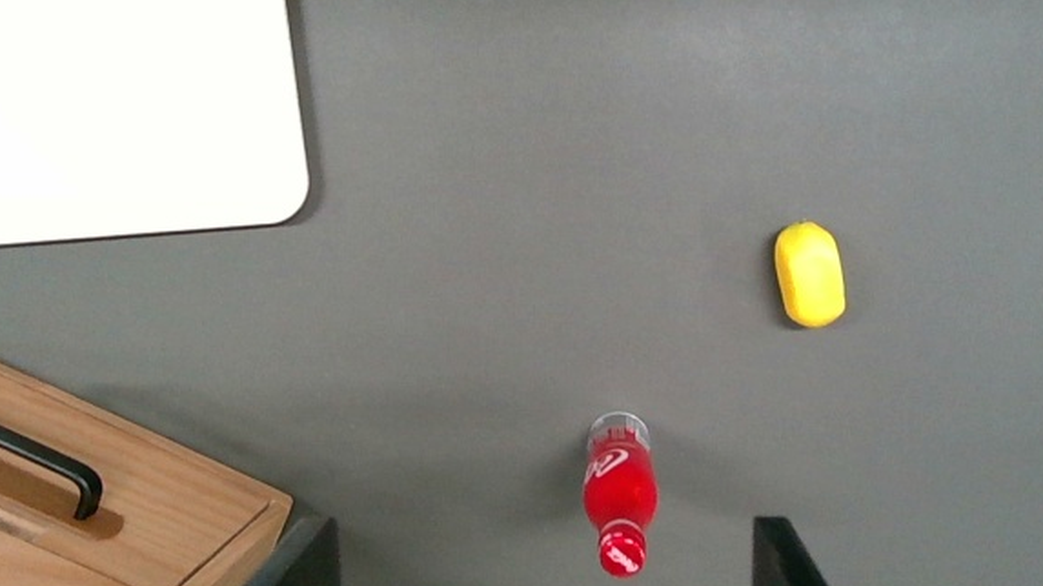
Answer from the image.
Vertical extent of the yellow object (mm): 44
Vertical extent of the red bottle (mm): 191
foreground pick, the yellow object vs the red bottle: red bottle
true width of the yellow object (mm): 47
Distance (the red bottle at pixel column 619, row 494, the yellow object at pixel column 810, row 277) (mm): 219
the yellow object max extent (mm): 82
